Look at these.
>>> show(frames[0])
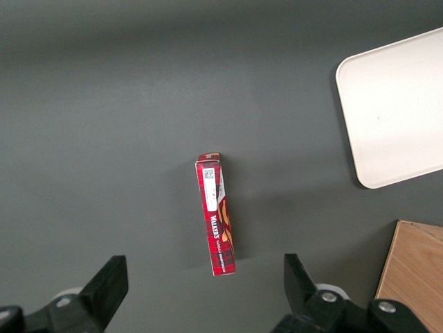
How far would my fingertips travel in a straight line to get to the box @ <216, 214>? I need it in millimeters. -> Approximately 300 millimetres
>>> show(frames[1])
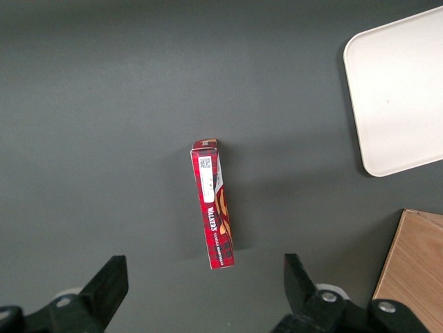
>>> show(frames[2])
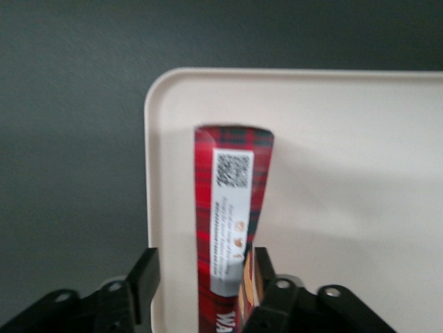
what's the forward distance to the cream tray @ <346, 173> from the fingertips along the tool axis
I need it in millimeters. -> Approximately 76 millimetres
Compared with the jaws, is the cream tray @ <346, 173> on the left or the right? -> Right
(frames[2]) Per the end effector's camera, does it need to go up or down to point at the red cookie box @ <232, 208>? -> Up
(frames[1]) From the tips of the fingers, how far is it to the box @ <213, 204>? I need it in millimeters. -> Approximately 272 millimetres
